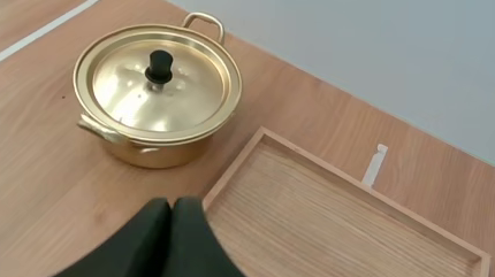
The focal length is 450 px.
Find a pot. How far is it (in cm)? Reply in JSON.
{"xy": [155, 105], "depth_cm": 42.7}
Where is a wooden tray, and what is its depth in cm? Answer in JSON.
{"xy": [349, 243], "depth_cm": 43.0}
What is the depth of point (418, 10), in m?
0.48
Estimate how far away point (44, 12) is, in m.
0.61
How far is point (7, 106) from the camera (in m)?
0.49
